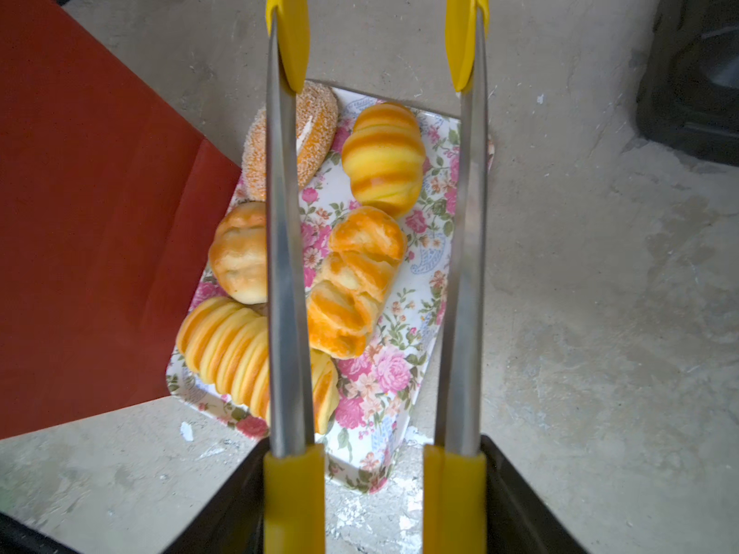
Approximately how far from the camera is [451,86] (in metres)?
0.289

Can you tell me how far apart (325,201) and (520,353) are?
0.684ft

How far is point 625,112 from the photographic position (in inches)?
10.27

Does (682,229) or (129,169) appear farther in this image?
(682,229)

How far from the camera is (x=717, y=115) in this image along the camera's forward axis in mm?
201

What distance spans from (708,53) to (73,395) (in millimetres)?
453

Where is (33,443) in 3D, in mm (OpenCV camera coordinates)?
(-333, 154, 311)

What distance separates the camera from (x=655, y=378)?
9.14 inches

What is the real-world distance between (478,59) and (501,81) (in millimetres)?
239

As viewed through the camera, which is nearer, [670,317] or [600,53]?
[670,317]

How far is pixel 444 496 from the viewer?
0.251 ft

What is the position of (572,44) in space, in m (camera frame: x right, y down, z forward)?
(0.182, -0.194, 0.276)

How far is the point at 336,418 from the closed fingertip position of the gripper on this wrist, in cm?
18.3

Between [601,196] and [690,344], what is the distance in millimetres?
122

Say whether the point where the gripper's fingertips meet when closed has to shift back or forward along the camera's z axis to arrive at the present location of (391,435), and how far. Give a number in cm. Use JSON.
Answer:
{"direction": "forward", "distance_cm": 15.9}

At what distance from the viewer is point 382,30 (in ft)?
1.012

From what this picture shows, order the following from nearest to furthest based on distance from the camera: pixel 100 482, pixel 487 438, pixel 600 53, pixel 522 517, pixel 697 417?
1. pixel 522 517
2. pixel 487 438
3. pixel 697 417
4. pixel 600 53
5. pixel 100 482

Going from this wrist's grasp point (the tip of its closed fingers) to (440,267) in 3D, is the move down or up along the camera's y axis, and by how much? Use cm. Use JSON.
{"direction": "up", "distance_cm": 5.8}

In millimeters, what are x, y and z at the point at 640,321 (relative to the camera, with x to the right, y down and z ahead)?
(209, 32, 239)

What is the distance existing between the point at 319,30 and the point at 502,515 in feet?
1.278

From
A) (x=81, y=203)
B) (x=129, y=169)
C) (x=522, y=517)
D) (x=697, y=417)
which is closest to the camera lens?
(x=522, y=517)

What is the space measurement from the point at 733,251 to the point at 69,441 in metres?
0.598

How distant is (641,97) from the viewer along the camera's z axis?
0.810 feet

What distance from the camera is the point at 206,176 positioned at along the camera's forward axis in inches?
10.57

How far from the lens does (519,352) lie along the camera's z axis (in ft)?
0.819

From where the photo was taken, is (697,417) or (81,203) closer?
(81,203)

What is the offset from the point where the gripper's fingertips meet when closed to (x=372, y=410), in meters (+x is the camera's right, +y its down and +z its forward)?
(0.002, 0.054, 0.166)
